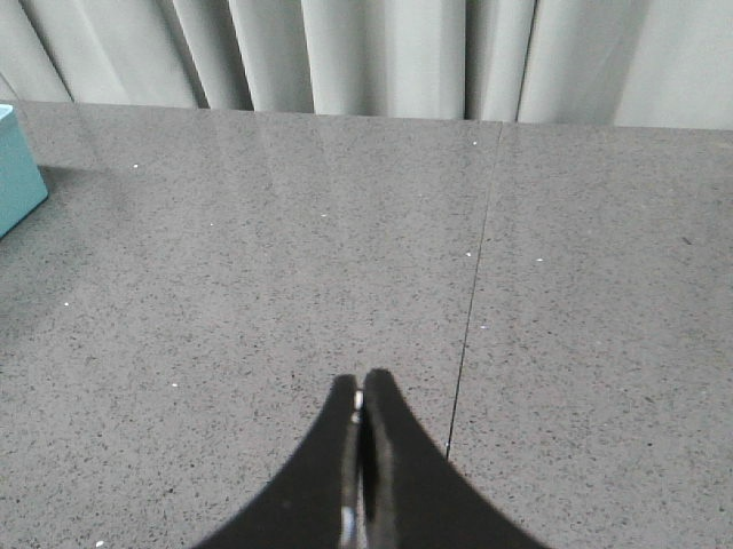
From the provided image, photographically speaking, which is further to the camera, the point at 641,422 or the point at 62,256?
the point at 62,256

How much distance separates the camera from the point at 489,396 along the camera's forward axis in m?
0.385

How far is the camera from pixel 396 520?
0.066 m

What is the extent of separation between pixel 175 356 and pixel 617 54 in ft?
1.791

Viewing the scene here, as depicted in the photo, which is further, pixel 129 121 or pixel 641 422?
pixel 129 121

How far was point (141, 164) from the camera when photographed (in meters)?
0.654

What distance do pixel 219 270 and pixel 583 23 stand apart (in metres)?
0.440

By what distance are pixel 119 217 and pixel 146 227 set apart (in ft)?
0.124

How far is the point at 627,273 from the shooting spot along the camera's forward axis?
459mm

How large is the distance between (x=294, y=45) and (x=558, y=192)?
0.388 meters

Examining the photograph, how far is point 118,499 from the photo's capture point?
0.355 metres

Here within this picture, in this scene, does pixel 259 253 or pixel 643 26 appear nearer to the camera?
pixel 259 253

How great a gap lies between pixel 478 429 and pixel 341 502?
1.042ft

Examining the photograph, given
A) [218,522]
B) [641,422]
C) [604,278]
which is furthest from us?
[604,278]

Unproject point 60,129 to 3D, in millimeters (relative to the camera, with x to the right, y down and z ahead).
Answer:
(-391, -170, 735)

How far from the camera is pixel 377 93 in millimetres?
714

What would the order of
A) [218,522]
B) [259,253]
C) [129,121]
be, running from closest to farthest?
[218,522]
[259,253]
[129,121]

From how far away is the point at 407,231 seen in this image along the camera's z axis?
0.523m

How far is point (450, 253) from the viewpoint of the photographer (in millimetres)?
497

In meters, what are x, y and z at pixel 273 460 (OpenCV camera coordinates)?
(-0.058, 0.128, 0.365)

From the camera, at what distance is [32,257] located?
543 mm

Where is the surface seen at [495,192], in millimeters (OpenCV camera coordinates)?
(130, -68, 556)

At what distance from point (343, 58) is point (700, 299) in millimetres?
464
